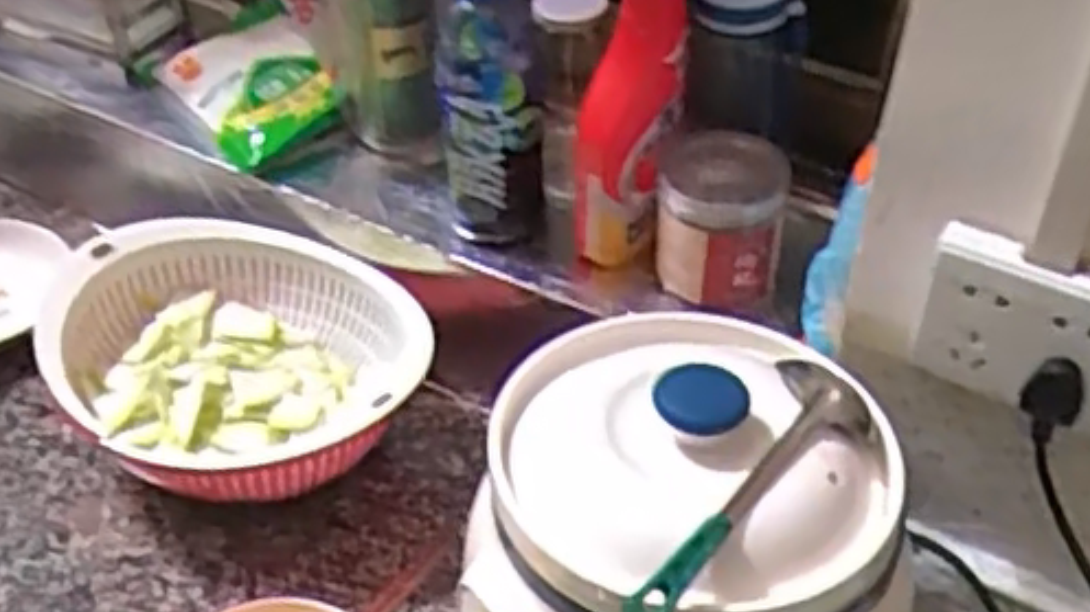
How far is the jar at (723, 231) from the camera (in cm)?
86.5
